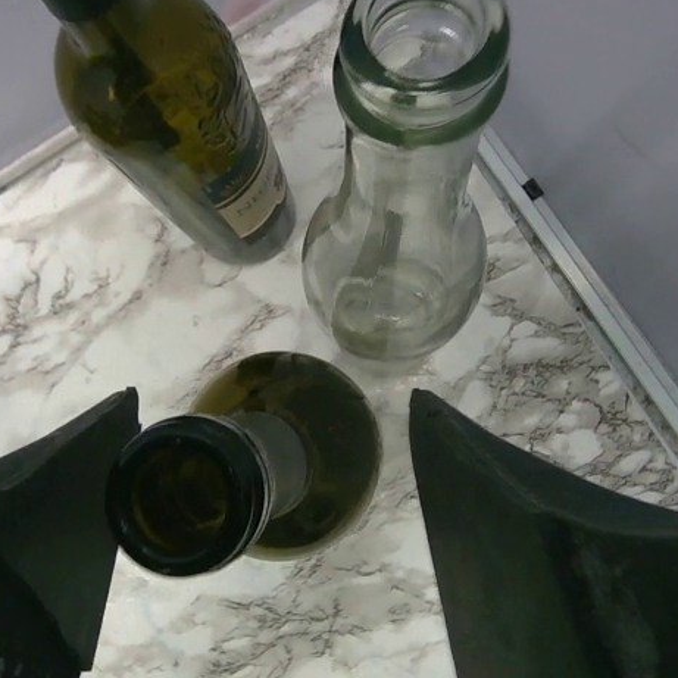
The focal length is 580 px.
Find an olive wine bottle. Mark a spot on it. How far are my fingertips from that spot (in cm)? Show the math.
Where the fingertips would meet: pixel (273, 404), depth ≈ 14.9 cm
Olive wine bottle: pixel (175, 119), depth ≈ 22.2 cm
Forward = object depth − fingertip depth = 22.2 − 14.9 = 7.3 cm
Right of the fingertips ≈ -4.0 cm
Down from the fingertips ≈ -10.0 cm
Straight-line distance = √(forward² + right² + down²) = √(7.3² + (-4.0)² + (-10.0)²) = 13.0 cm
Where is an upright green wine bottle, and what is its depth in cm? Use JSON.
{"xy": [321, 443], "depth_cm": 19.0}
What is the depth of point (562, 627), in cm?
6.5
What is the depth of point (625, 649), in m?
0.06
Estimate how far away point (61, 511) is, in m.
0.10
